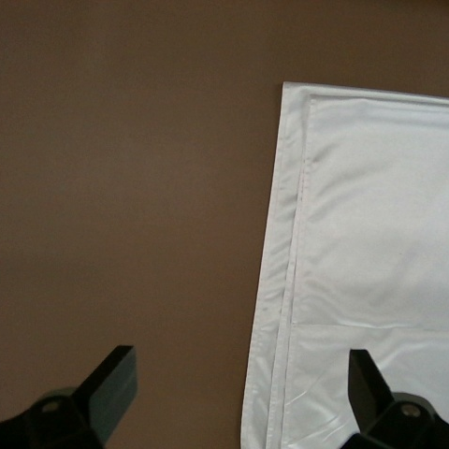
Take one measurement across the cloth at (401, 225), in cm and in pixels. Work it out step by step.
Real span ≈ 46.8 cm
Edges: (401, 94), (401, 390)
Span in pixels = 390 - 94 = 296 px
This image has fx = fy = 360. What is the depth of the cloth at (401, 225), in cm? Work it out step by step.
Distance from the camera = focal length × real span / span in pixels = 360 × 46.8 / 296 = 56.9 cm
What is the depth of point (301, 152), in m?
0.558
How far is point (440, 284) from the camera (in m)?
0.570
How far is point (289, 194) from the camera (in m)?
0.562
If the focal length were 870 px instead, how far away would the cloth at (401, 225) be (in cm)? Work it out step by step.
Distance from the camera = focal length × real span / span in pixels = 870 × 46.8 / 296 = 137.6 cm
